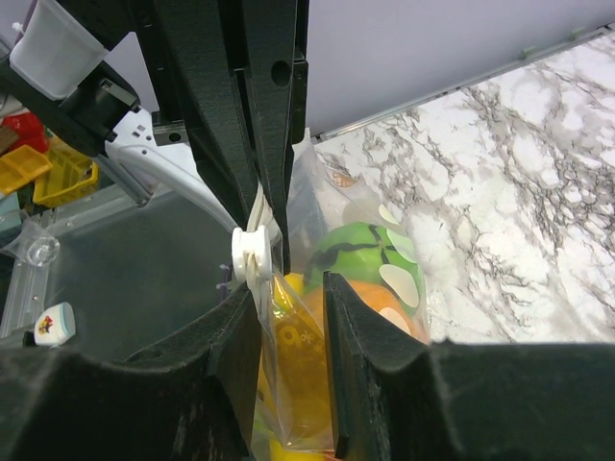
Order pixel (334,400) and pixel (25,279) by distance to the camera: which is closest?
pixel (334,400)
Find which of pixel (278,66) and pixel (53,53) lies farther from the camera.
pixel (53,53)
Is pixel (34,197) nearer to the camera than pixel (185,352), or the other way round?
pixel (185,352)
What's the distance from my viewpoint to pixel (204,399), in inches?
2.7 inches
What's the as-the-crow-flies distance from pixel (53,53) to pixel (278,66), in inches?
11.6 inches
